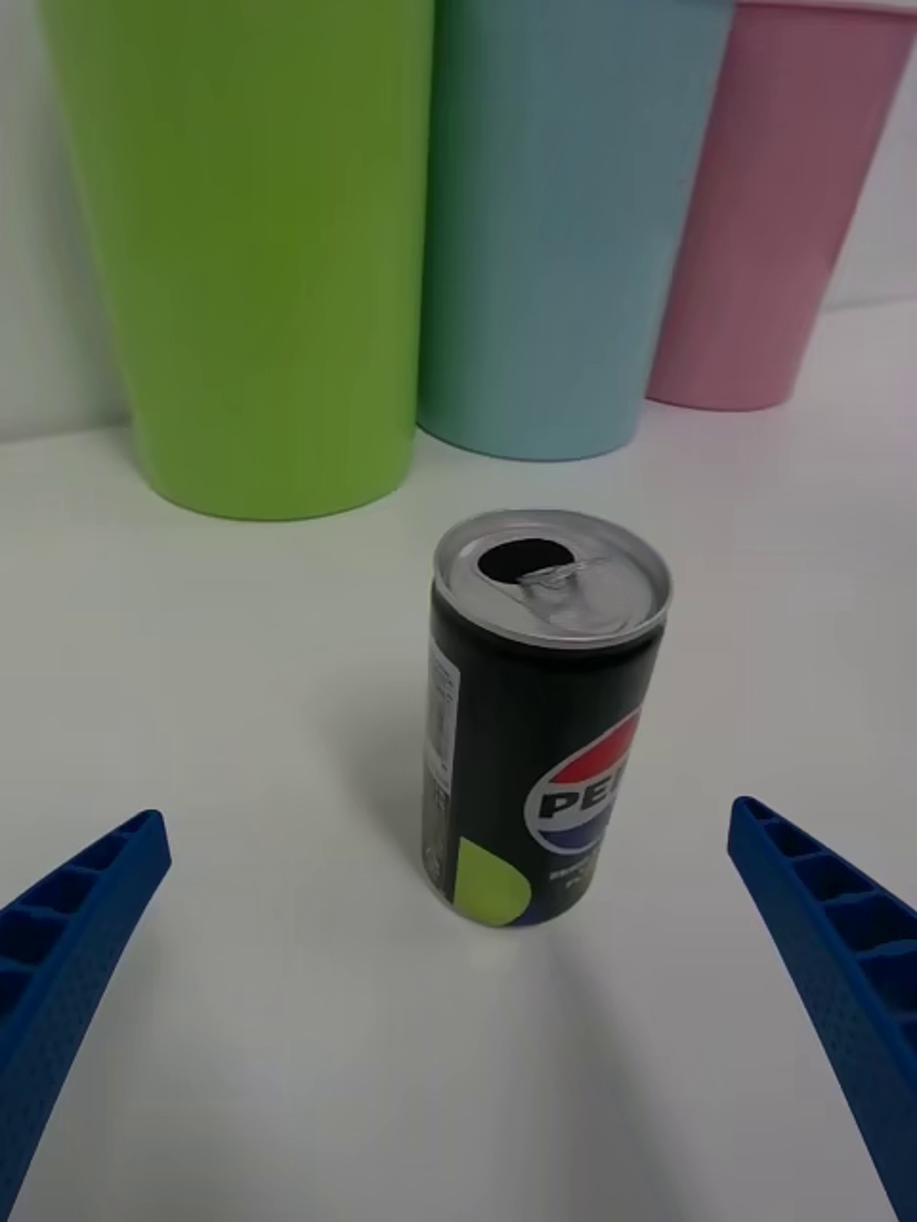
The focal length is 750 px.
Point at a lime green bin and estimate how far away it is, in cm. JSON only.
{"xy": [256, 222], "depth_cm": 29.3}
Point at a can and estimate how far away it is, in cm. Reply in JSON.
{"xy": [543, 659], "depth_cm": 14.7}
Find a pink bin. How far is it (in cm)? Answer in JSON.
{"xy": [793, 128], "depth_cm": 42.1}
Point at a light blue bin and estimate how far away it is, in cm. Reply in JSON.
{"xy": [562, 176], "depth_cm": 35.4}
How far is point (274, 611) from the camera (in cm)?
31.7
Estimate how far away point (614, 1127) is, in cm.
16.6
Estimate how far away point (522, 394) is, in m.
0.42
